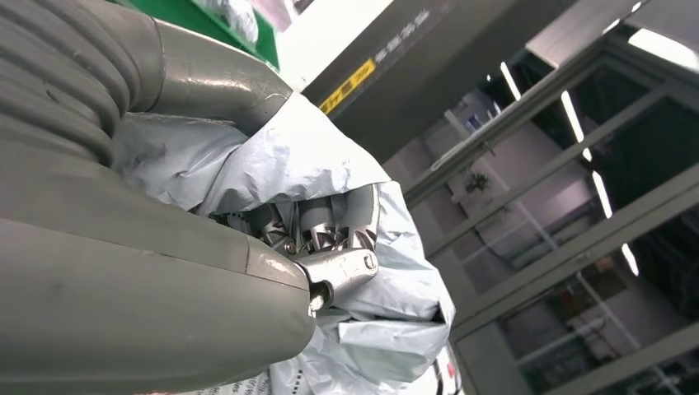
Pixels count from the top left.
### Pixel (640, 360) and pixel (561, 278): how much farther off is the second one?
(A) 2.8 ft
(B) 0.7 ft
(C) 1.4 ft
C

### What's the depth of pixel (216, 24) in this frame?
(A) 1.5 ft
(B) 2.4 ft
A

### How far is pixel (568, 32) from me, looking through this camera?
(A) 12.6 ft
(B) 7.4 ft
B

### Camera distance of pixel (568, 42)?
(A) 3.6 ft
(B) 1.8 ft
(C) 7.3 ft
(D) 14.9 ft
C

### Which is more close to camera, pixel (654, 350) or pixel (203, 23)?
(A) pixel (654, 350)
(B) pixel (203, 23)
B

